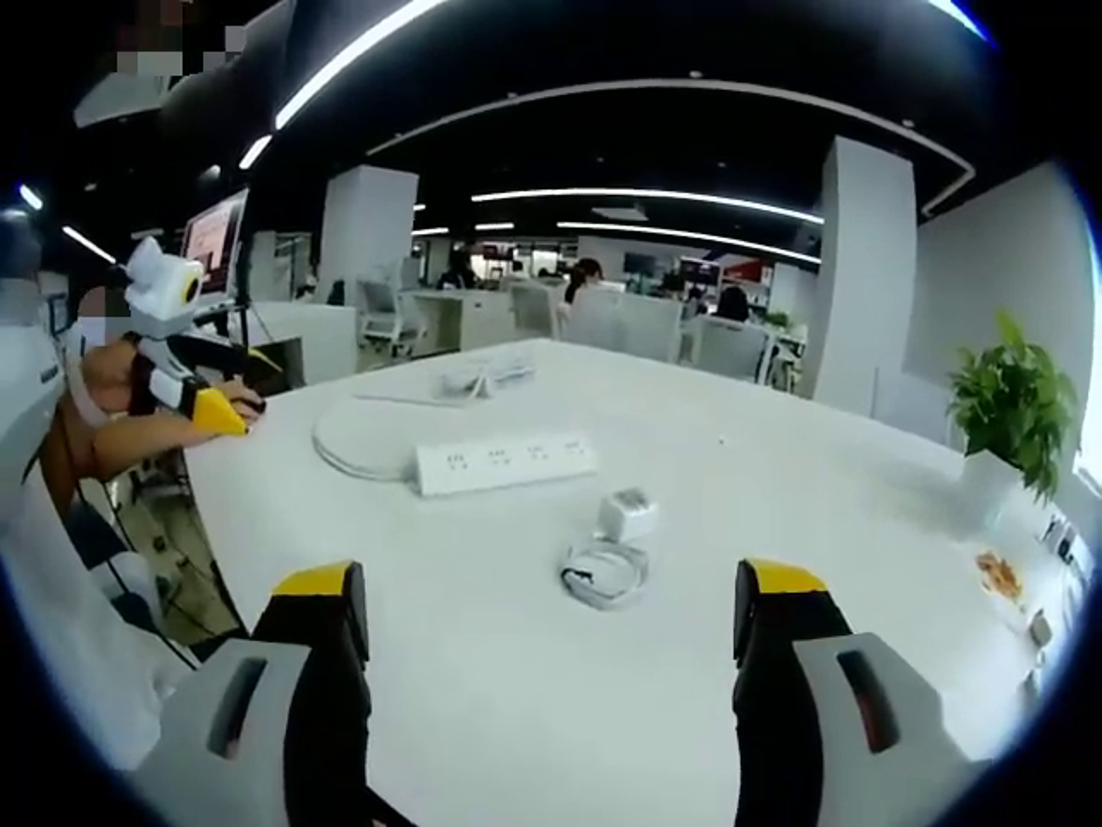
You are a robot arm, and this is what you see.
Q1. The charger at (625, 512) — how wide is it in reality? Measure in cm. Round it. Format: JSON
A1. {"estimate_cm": 5}

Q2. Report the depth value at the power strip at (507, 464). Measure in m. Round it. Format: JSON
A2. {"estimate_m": 0.39}

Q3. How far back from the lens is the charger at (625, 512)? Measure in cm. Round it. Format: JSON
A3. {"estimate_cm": 30}

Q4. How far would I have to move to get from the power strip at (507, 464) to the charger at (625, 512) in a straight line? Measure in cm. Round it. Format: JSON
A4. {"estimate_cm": 14}

